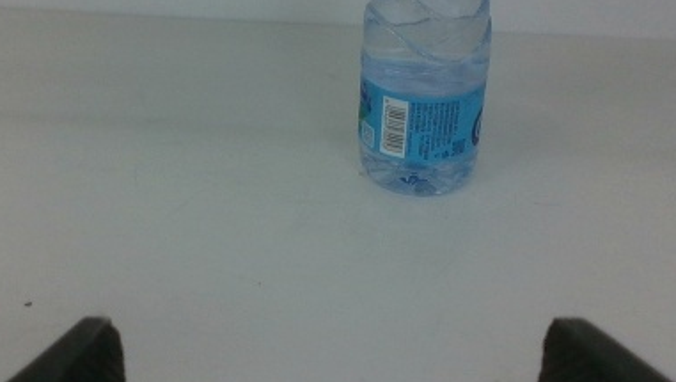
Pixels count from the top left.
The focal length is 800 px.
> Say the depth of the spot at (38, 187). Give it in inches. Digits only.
17.0
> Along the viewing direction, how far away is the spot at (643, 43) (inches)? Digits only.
24.4
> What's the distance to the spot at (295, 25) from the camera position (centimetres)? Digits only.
64.3
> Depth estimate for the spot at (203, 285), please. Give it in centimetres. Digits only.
36.4
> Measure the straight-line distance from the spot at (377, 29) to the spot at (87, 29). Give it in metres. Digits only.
0.323
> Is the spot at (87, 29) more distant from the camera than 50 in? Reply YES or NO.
NO
